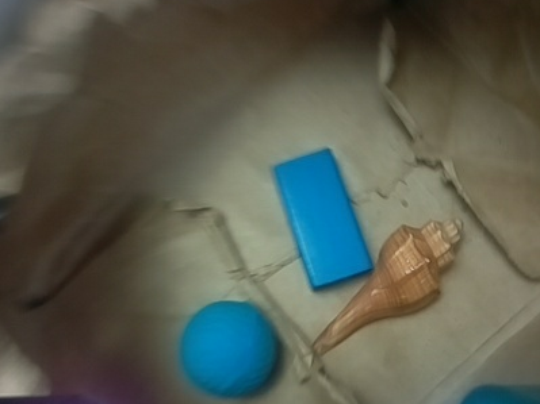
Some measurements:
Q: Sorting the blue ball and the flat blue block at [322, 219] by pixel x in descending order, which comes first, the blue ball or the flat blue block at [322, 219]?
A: The flat blue block.
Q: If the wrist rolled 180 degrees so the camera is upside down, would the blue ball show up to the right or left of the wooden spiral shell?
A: Right.
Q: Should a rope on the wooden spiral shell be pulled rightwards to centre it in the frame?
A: No.
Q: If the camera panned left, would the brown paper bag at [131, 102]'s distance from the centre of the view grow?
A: No.
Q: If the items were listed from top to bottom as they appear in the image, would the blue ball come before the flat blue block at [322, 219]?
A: No.
